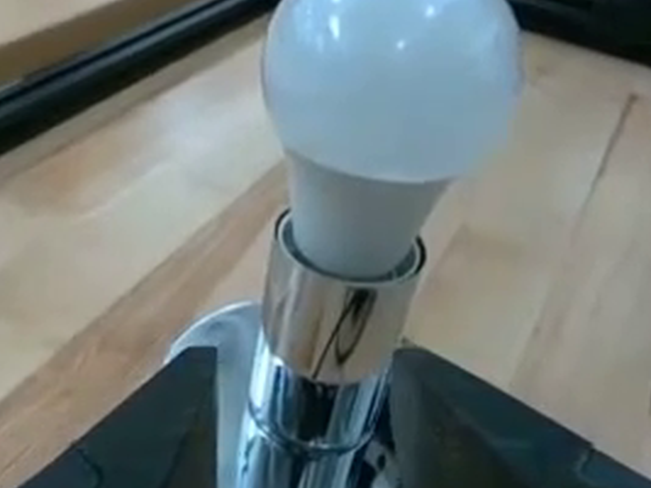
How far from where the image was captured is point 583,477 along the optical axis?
7.1cm

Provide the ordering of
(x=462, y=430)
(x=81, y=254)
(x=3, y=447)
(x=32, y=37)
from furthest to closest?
(x=32, y=37) > (x=81, y=254) > (x=3, y=447) > (x=462, y=430)

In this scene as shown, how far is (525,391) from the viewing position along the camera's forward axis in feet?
0.955

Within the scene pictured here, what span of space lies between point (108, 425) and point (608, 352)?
27.5 cm

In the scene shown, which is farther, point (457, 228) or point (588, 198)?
point (588, 198)

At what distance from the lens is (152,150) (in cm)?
38.1

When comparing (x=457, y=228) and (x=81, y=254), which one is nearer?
(x=81, y=254)

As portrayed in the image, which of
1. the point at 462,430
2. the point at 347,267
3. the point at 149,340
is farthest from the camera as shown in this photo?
the point at 149,340

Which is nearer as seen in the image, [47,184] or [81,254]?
[81,254]

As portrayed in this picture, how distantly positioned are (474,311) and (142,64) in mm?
237

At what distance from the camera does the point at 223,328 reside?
0.886ft

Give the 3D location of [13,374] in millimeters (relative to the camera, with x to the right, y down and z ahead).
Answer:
(-103, 43, 250)

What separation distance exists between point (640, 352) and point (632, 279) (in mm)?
50

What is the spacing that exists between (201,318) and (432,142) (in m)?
0.157

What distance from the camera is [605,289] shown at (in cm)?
35.2

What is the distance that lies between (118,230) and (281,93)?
18.8 cm

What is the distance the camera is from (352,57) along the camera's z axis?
0.145m

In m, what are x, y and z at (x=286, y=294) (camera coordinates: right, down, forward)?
(-0.010, 0.012, 0.193)

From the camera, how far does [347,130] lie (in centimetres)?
15.0

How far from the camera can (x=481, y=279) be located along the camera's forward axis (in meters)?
0.342

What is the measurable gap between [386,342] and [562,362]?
0.132 metres

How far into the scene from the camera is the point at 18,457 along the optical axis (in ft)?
0.741

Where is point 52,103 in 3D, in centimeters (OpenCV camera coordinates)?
(-13.5, -6.9, 37.8)
